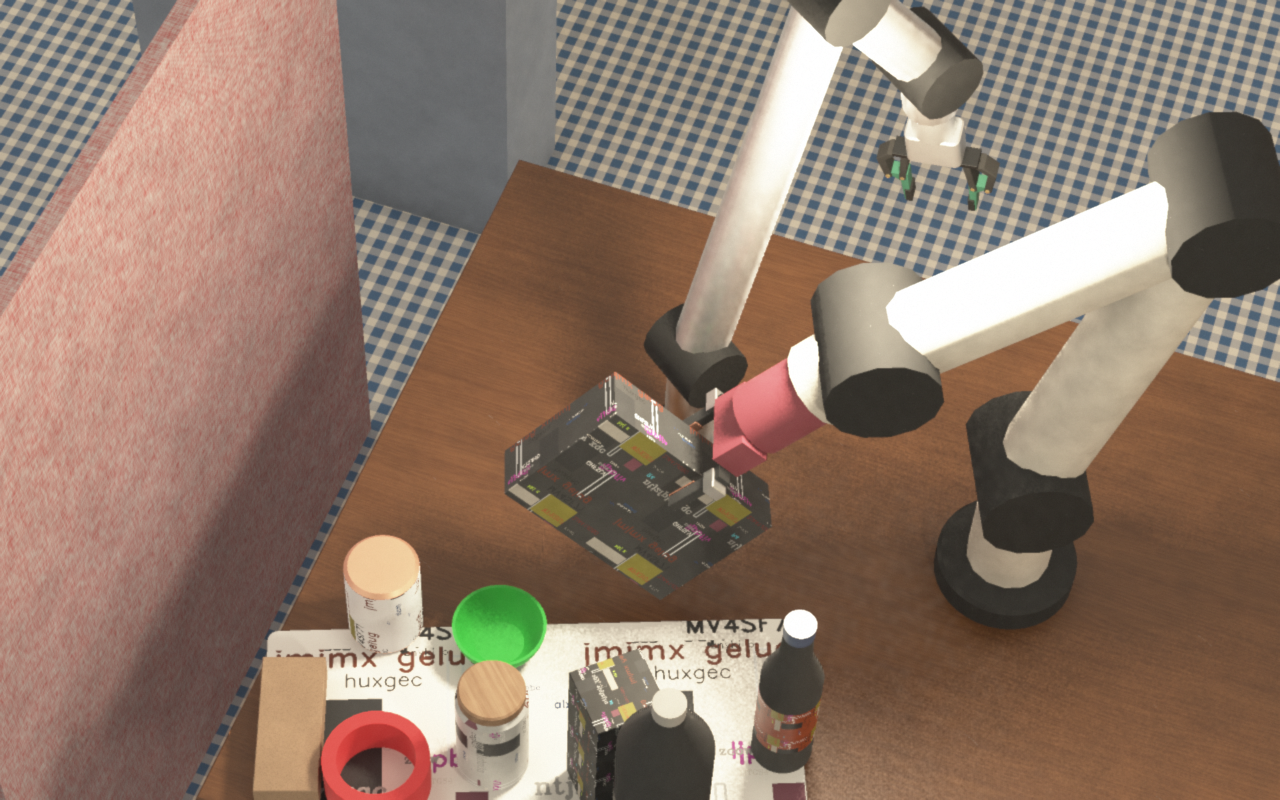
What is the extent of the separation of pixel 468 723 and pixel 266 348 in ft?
2.473

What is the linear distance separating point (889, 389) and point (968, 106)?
67.39 inches

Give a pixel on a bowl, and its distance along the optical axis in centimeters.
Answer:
(499,625), 271.8 centimeters

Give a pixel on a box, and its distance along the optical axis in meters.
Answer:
(290, 728), 2.610 meters

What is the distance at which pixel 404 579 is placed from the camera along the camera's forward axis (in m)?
2.622

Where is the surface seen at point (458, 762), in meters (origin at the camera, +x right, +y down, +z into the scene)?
(-0.175, 0.349, 2.610)

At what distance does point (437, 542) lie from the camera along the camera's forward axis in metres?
2.779

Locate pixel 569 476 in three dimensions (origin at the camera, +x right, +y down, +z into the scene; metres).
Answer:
(-0.067, 0.072, 2.561)

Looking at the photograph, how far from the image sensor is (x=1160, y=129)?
4027 millimetres

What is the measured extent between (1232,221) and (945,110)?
38.7cm

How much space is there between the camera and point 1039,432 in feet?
8.332

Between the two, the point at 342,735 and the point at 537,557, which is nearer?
the point at 342,735

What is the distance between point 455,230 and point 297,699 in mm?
1351

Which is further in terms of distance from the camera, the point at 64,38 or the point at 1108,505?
the point at 64,38

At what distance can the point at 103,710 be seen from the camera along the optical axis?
116.07 inches

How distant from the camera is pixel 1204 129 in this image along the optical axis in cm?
230.0

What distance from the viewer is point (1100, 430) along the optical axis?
2512mm

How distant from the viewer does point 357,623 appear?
266.7cm

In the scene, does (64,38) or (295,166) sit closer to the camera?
(295,166)
